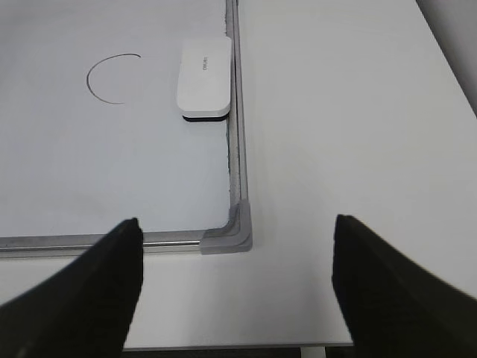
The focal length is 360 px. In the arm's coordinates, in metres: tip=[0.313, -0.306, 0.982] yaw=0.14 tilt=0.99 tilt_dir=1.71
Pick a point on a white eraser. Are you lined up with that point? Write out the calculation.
White eraser: pixel (204, 72)
Where the gripper would land if it went straight down: (233, 327)
Error right in the image: about -0.031 m
Error up in the image: about 0.273 m
Image right, in the arm's axes = (cos(yaw), sin(yaw)) = (cos(0.14), sin(0.14)) = (0.990, 0.140)
Image up, in the arm's axes = (-sin(yaw), cos(yaw)) = (-0.140, 0.990)
Move = error right * image right + error up * image up = -0.031 * (0.990, 0.140) + 0.273 * (-0.140, 0.990) = (-0.069, 0.266) m
New position = tip + move = (0.313, -0.306) + (-0.069, 0.266) = (0.244, -0.040) m
Distance to move = sqrt((-0.069)^2 + 0.266^2) = 0.275 m
Lined up (within 0.02 m)? 0.275 >= 0.02, so no
